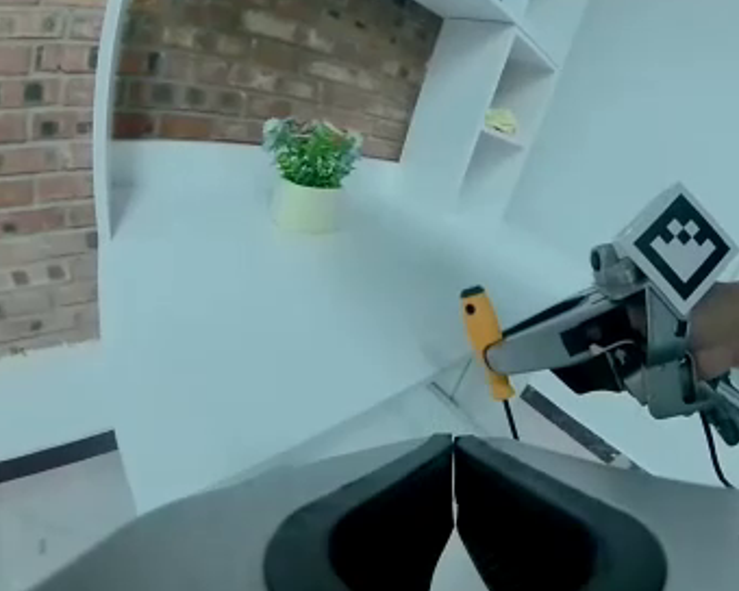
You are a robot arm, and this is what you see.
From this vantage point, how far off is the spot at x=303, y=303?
Approx. 15.6 inches
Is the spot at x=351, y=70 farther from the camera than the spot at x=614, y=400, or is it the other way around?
The spot at x=614, y=400
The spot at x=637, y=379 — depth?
Approx. 7.2 inches
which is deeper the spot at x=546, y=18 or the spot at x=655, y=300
The spot at x=546, y=18
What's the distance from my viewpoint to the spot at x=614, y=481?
Approx. 2.1 inches
